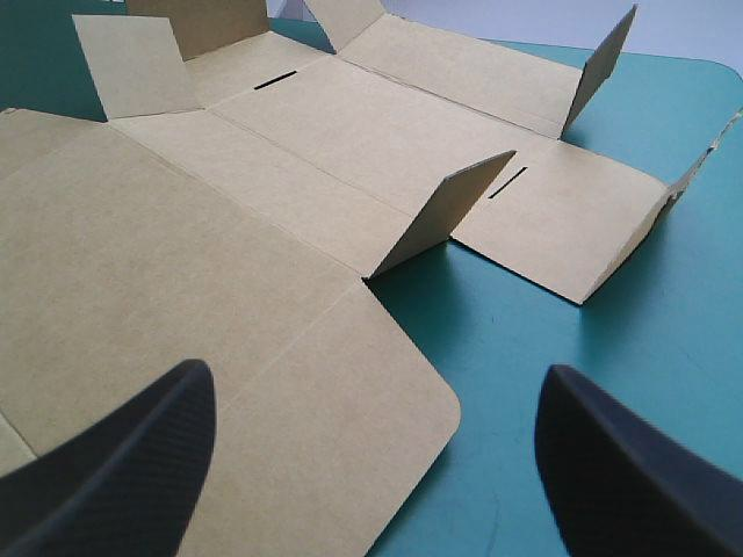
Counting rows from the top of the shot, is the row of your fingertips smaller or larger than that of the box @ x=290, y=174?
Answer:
The row number is larger for the fingertips.
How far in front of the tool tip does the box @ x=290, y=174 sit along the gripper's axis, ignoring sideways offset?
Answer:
14 in ahead.
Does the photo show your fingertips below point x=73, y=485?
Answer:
No.
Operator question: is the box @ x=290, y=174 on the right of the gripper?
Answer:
no
